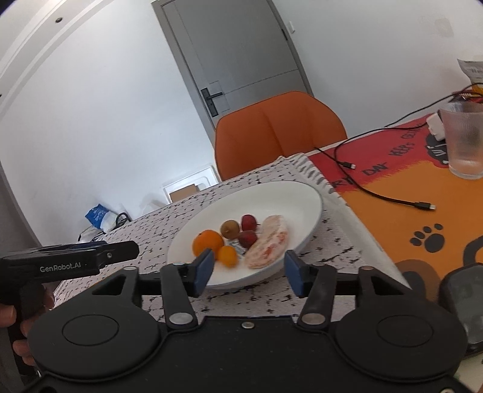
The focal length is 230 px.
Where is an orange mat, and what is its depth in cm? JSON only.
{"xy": [387, 222], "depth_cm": 22.6}
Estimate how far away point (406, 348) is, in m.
0.036
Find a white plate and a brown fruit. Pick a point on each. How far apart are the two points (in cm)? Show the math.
White plate: at (302, 199), depth ≈ 28.5 cm
Brown fruit: at (229, 228), depth ≈ 29.9 cm
Gap in the image plane ≈ 10.2 cm
Depth gap = 29.9 − 28.5 = 1.4 cm
Total distance = √(gap in the image plane² + depth gap²) = √(10.2² + 1.4²) = 10.3 cm
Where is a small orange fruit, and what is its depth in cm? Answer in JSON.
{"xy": [227, 255], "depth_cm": 25.1}
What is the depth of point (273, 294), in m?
0.203
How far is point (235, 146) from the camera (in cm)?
75.5
